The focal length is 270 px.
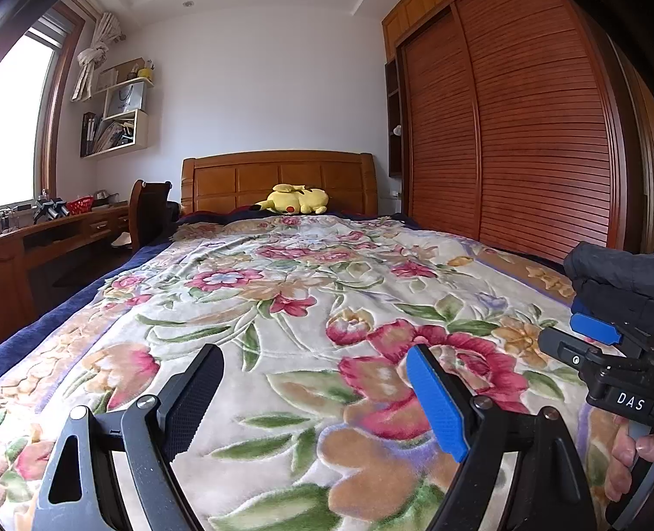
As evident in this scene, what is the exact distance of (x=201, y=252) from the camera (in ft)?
3.163

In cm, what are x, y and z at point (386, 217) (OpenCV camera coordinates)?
(43.6, -34.9, 190.2)

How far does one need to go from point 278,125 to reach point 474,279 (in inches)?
69.42

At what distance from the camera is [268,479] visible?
164mm

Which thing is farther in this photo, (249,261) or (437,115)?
(437,115)

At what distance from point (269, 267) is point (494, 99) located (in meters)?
1.193

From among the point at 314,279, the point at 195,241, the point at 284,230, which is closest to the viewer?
the point at 314,279

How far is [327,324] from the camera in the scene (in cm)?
43.9

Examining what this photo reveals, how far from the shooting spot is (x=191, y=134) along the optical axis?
5.464 ft

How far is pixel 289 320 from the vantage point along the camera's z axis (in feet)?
1.476

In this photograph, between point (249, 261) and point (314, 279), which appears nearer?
point (314, 279)

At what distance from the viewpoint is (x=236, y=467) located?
0.563 ft

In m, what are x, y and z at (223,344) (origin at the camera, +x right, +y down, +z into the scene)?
(-0.155, 0.118, 0.370)

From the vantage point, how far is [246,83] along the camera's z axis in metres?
1.652

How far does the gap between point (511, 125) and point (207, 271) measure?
127.0 centimetres

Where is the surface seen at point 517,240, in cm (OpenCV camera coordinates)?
(76.3, -11.0, 87.0)

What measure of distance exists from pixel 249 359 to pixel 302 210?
4.615 ft

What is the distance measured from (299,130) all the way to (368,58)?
3.116ft

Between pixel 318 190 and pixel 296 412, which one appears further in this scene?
pixel 318 190

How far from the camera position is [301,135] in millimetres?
1859

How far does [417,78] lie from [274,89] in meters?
1.048

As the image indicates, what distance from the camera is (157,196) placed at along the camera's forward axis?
119.5 centimetres

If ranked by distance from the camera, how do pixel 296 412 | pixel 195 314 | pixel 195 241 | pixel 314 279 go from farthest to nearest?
pixel 195 241
pixel 314 279
pixel 195 314
pixel 296 412
